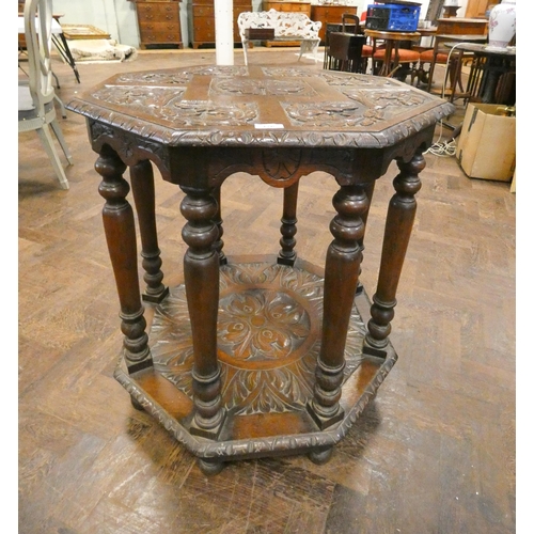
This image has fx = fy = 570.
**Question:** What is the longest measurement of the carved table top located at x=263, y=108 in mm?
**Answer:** About 704 millimetres, I think.

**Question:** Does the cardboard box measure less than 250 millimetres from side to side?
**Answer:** no

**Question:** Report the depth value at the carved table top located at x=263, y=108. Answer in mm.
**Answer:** The carved table top located at x=263, y=108 sits about 1045 millimetres away.

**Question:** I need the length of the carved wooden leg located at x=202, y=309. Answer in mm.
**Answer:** I'd say 442 millimetres.

